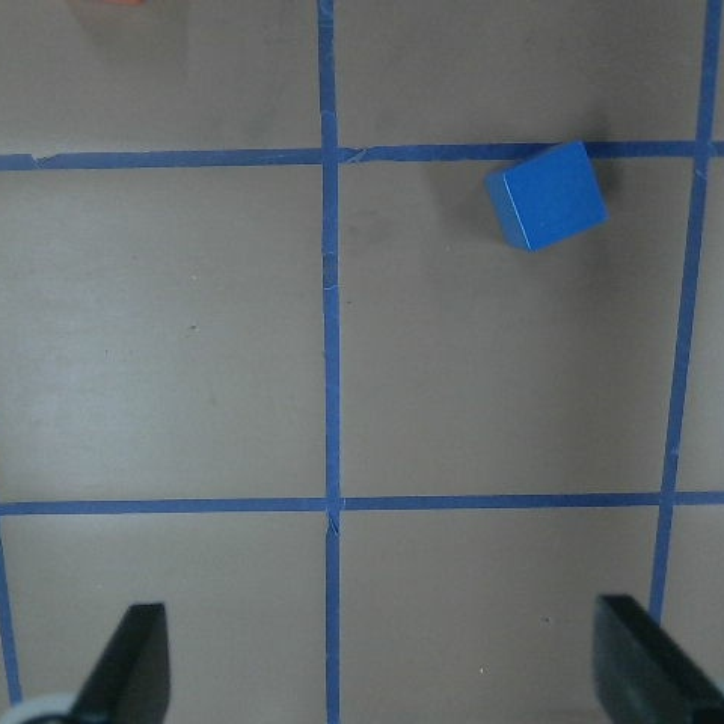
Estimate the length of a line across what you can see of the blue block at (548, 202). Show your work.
Physical span ≈ 5.0 cm
Endpoints: (532, 159), (563, 239)
Apparent span = sqrt((563 - 532)^2 + (239 - 159)^2) = 86 px
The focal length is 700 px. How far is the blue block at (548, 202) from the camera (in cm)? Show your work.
Depth = focal length * physical span / apparent span = 700 * 5.0 / 86 = 40.7 cm
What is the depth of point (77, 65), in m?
0.438
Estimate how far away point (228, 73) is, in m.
0.438
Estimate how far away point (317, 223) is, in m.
0.459
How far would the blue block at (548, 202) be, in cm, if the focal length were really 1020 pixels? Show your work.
Depth = focal length * physical span / apparent span = 1020 * 5.0 / 86 = 59.3 cm
